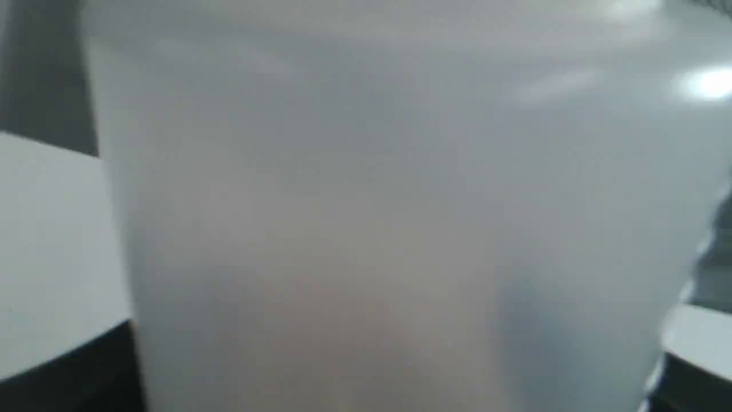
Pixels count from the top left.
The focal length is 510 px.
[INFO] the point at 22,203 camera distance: 34.4 cm
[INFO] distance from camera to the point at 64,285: 31.4 cm
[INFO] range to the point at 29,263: 31.5 cm
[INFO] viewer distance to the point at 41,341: 28.4 cm
